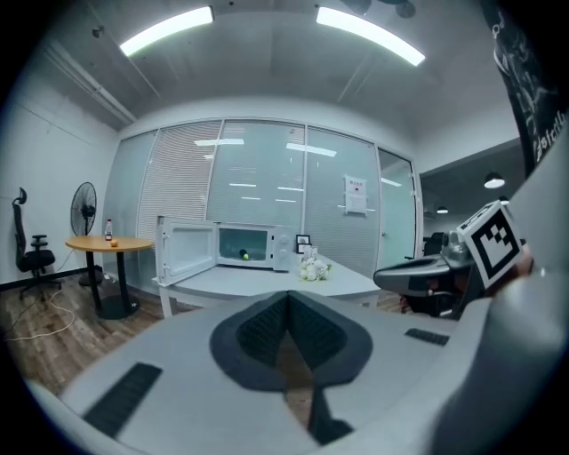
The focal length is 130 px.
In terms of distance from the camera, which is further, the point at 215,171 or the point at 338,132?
the point at 338,132

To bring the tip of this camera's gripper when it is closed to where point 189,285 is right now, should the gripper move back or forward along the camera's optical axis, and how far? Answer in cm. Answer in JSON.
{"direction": "forward", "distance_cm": 30.9}

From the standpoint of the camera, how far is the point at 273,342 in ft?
0.27

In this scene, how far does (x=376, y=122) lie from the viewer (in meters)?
1.68

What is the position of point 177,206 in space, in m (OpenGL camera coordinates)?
(-1.273, 0.240, -1.320)

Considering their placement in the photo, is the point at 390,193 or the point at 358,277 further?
the point at 390,193

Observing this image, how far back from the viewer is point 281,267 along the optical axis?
70.5 centimetres

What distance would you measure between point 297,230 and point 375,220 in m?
1.09

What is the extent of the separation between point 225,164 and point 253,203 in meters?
0.58

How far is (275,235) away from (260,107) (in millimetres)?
1833

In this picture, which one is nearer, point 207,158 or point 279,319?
point 279,319

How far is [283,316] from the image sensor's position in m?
0.10

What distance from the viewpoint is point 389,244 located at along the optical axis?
170.5 centimetres

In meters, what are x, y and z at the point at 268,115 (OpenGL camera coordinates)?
(-0.220, 1.474, -1.456)

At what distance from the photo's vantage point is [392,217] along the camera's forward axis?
1.72 meters

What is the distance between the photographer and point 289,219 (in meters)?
1.47

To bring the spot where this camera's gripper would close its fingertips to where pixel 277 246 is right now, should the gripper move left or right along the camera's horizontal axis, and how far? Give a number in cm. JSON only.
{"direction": "left", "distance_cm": 4.9}

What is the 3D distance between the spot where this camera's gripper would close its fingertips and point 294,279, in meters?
0.54

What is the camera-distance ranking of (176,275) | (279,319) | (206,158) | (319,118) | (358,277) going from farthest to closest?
(319,118) → (206,158) → (358,277) → (176,275) → (279,319)

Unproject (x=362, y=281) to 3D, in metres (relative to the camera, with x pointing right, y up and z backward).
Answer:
(0.380, -0.270, -0.587)

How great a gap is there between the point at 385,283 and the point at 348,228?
1547 millimetres

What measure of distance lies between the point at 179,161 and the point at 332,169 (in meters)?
1.93

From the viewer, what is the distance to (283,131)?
1.48 m

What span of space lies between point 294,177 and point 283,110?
3.340 feet

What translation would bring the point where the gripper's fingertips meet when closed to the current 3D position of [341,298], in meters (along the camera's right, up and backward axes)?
(0.206, -0.218, -0.344)

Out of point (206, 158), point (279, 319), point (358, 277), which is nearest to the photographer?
point (279, 319)

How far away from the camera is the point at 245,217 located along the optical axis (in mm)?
1409
